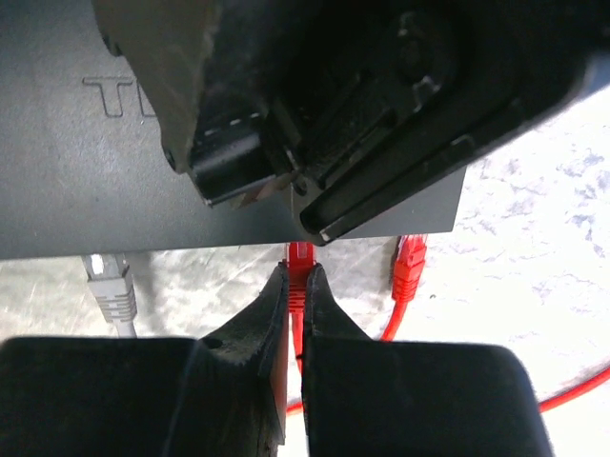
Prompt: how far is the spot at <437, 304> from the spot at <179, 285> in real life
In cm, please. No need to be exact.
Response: 13 cm

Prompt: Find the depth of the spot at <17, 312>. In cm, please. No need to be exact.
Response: 16 cm

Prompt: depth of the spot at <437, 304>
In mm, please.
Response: 204 mm

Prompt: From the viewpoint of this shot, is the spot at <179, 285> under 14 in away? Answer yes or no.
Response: yes

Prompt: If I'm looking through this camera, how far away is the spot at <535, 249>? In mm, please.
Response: 197 mm

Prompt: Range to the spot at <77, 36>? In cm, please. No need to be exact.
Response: 11 cm

